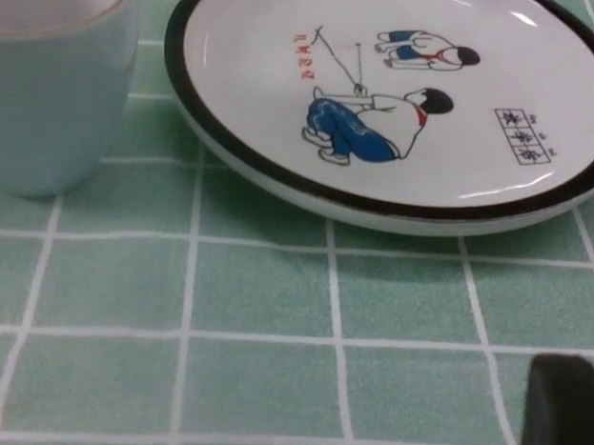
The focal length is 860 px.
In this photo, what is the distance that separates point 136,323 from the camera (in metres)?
0.27

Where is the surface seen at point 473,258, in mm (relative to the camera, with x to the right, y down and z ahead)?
(62, 13, 304)

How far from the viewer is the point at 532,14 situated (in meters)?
0.39

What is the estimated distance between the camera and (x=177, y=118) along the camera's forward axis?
34.2cm

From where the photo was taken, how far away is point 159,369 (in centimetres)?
25.9

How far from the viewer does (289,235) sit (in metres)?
0.30

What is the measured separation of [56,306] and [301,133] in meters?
0.12

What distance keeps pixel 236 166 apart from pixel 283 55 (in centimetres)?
9.1

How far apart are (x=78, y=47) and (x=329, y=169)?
10.7 centimetres

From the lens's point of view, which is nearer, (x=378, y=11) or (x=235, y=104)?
(x=235, y=104)

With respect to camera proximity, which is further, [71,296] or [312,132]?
[312,132]

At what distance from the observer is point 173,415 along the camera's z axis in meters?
0.25

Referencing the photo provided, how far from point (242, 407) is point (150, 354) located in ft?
0.11

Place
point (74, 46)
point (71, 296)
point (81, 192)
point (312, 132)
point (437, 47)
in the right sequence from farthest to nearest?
point (437, 47) → point (312, 132) → point (81, 192) → point (71, 296) → point (74, 46)

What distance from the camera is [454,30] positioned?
399 millimetres

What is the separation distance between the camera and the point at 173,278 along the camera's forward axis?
0.930 ft

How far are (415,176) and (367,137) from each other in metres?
0.03

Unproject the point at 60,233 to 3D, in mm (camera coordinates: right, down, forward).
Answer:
(-79, 4, 293)

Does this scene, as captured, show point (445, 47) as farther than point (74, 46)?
Yes

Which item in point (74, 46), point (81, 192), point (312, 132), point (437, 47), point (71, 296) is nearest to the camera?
point (74, 46)

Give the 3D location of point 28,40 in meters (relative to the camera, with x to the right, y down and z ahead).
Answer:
(-0.074, -0.051, 0.243)

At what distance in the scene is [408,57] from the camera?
0.38 meters

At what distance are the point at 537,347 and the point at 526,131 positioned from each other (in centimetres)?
10.7
